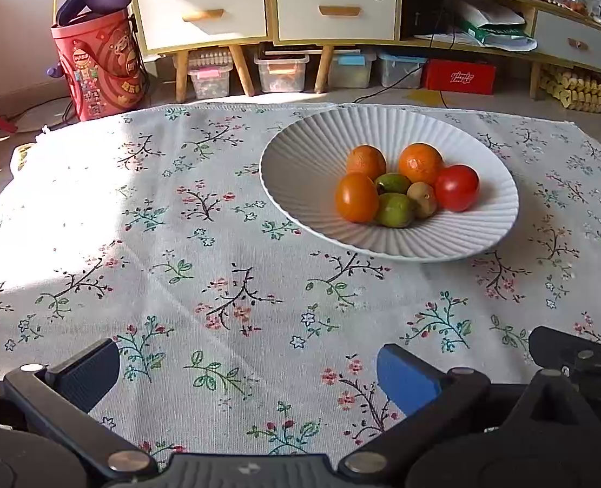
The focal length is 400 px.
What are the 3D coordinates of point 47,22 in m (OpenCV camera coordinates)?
(-0.908, -0.844, 1.118)

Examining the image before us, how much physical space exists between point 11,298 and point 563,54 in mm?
1729

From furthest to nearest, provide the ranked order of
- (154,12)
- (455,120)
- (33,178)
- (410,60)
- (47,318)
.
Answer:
(410,60)
(154,12)
(455,120)
(33,178)
(47,318)

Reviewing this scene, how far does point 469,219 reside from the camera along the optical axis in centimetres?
29.7

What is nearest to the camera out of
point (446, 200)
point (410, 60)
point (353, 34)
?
point (446, 200)

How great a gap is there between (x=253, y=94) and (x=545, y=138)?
3.242ft

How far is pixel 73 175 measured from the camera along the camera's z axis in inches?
14.24

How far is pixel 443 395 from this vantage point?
0.277 feet

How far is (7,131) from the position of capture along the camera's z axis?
111.3 centimetres

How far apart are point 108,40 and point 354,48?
2.552ft

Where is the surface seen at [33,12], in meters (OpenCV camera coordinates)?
(-0.956, -0.883, 1.072)

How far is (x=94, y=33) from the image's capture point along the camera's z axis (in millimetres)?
975

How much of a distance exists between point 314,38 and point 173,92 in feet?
1.694

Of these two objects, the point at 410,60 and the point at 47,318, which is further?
the point at 410,60

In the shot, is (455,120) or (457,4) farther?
(457,4)

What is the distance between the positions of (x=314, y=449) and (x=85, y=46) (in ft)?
4.077

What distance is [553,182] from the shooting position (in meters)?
0.396

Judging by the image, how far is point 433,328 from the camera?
257mm

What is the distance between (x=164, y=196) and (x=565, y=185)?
435mm

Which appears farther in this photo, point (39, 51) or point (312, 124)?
point (39, 51)

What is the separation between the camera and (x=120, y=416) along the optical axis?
0.203 m

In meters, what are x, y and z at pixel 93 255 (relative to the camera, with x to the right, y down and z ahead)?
(-0.163, 0.009, 0.291)

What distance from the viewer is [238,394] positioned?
0.221m
